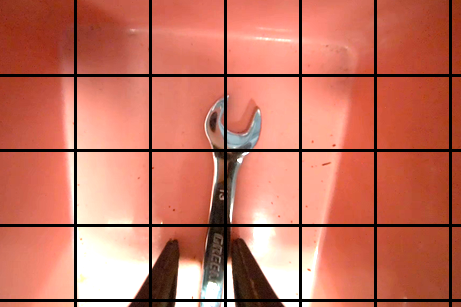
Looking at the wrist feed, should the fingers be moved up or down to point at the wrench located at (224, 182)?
Pointing the TCP at the wrench located at (224, 182) means moving it in the image up.

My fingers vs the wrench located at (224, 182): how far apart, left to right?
Relative to the jaws, the side-to-side position of the wrench located at (224, 182) is 9 millimeters right.

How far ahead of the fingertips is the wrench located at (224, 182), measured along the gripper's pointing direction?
The remaining forward travel before the fingers are even with the wrench located at (224, 182) is 10 millimeters.

